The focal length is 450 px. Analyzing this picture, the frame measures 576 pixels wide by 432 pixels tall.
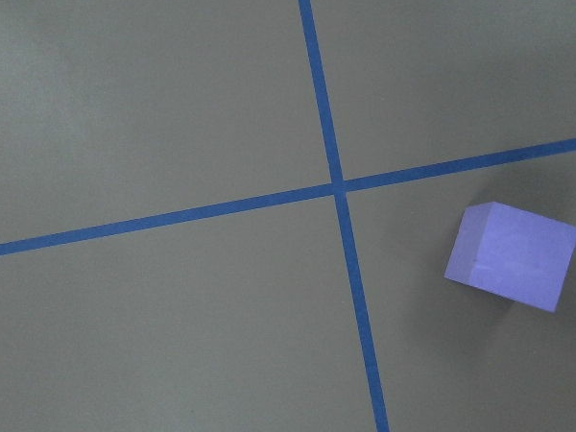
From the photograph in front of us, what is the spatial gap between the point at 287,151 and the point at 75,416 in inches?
11.55

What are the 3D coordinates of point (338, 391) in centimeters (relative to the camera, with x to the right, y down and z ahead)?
(4.2, 14.5, 36.9)

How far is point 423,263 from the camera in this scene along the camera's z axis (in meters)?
0.368

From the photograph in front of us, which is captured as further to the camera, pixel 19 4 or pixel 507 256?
pixel 19 4

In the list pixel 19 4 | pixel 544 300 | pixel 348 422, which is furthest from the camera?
pixel 19 4

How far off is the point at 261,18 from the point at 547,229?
0.278m

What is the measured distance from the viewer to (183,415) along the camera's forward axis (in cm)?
37.7

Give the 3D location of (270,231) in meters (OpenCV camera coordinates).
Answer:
(-0.015, 0.013, 0.376)

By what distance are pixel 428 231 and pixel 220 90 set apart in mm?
212

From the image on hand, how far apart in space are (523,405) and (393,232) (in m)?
0.174

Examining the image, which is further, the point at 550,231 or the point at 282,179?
the point at 282,179

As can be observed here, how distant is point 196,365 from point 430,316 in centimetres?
20.0

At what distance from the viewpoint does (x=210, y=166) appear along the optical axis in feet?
1.251

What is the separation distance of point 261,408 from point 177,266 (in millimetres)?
139

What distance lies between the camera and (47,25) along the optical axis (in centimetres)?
39.5

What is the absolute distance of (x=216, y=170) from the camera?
381 mm

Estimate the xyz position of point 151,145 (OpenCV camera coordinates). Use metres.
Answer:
(-0.118, -0.061, 0.385)

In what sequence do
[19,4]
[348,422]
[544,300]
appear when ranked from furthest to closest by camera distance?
[19,4], [348,422], [544,300]

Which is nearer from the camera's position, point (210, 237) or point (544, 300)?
point (544, 300)

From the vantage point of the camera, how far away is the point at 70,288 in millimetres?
387

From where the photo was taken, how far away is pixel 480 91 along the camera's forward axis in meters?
0.368

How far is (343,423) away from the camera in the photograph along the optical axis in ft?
1.207

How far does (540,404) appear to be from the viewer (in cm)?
35.7
